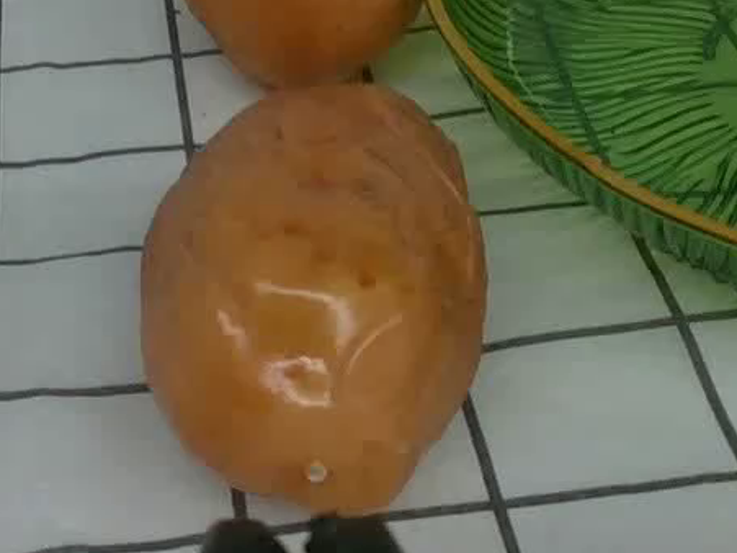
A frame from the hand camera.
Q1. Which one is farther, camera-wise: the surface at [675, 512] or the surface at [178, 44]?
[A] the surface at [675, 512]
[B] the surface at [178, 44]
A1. B

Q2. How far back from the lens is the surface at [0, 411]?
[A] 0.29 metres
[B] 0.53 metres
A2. A

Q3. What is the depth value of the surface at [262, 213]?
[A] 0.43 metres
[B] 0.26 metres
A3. B

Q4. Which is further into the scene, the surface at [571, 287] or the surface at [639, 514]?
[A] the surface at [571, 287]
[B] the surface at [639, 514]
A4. A

